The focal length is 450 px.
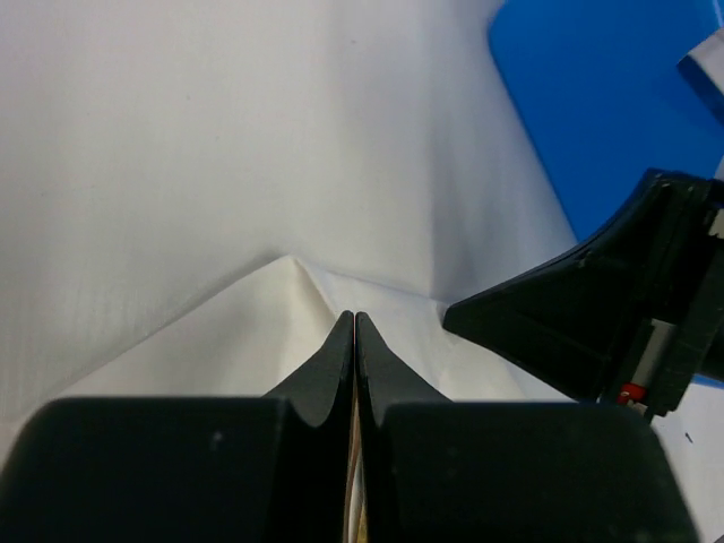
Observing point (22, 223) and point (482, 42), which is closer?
point (22, 223)

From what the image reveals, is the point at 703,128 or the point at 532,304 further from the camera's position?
the point at 703,128

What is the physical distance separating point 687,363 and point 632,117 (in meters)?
0.165

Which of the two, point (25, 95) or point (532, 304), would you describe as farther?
point (532, 304)

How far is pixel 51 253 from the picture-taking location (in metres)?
0.143

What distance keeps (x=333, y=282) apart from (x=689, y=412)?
1.487 feet

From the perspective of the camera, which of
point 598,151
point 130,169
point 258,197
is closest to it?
point 130,169

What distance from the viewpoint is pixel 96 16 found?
0.160 m

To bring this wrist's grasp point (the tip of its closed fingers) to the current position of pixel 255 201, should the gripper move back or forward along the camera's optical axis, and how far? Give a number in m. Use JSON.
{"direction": "forward", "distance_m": 0.040}

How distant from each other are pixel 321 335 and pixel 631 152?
0.742 ft

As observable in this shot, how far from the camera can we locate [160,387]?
0.158 metres

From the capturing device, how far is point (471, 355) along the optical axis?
26.0cm

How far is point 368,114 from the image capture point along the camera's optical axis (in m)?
0.234

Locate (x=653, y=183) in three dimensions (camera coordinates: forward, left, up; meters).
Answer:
(0.166, -0.109, 0.034)

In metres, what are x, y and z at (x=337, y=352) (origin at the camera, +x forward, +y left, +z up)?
(0.112, 0.006, -0.020)

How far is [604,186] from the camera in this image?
30.4 cm

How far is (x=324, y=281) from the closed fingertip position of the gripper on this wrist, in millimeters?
59

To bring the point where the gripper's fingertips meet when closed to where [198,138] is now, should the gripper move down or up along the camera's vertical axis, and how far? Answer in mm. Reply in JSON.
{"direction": "up", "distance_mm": 73}

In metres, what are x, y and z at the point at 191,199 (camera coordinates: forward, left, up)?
(0.173, 0.067, 0.029)

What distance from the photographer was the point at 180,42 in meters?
0.178

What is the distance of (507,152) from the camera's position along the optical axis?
1.012 ft

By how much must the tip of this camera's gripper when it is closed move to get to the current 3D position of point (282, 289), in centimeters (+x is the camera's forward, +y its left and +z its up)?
(4.2, 3.1, 1.2)

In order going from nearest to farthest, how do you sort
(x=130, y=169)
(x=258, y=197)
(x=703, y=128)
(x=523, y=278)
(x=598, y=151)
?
(x=130, y=169)
(x=258, y=197)
(x=523, y=278)
(x=703, y=128)
(x=598, y=151)

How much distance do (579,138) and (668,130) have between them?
53mm

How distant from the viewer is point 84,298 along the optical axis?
14.7 centimetres

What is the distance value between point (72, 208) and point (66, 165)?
0.015m
